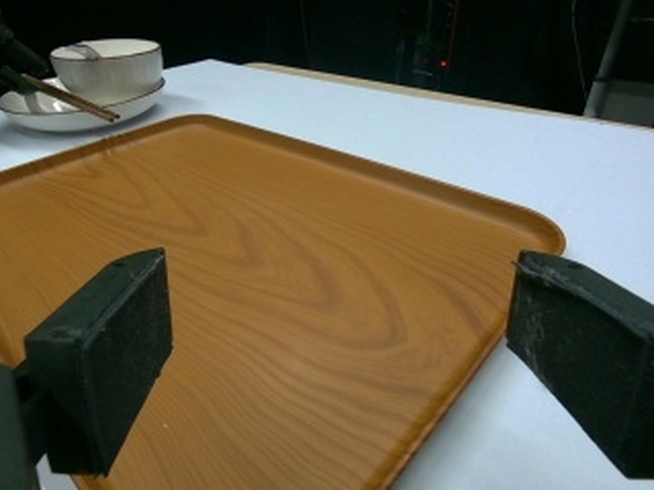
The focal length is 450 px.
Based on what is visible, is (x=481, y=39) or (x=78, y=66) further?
(x=481, y=39)

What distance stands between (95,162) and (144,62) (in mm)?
145

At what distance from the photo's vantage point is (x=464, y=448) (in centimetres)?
16.5

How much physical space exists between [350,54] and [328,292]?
165.5 centimetres

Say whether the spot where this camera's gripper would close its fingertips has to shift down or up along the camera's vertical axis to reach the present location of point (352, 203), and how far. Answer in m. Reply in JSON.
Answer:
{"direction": "up", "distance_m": 0.036}

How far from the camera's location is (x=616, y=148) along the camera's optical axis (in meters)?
0.40

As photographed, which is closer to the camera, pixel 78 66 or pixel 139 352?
pixel 139 352

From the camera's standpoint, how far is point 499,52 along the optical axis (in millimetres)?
1661

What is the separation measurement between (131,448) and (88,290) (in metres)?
0.12

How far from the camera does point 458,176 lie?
35.3cm

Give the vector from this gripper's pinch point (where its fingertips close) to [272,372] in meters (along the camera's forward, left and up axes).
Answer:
(0.077, 0.025, -0.048)

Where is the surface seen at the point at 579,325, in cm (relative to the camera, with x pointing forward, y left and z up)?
(8.1, -4.5, -1.4)

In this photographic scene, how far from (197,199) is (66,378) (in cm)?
27.4

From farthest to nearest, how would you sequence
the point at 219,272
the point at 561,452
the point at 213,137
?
the point at 213,137 → the point at 219,272 → the point at 561,452

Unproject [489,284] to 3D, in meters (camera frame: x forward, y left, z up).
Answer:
(0.239, -0.085, -0.021)

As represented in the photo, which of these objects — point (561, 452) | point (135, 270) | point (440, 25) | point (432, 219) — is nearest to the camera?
point (135, 270)

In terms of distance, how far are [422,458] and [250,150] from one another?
0.31 meters

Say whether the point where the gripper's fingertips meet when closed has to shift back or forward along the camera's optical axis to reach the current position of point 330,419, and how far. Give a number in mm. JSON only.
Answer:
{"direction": "forward", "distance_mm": 59}

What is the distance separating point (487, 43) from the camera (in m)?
1.67

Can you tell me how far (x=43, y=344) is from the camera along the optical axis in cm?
5.9

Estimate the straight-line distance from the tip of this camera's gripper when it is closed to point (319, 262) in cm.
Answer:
14.4

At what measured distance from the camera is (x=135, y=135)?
420 millimetres

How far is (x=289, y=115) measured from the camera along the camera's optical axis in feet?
1.62

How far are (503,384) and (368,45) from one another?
1705 mm

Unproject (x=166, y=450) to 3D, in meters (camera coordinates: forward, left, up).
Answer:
(0.159, 0.059, -0.076)

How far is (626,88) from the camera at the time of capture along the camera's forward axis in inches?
53.26

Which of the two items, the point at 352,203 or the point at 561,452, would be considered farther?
the point at 352,203
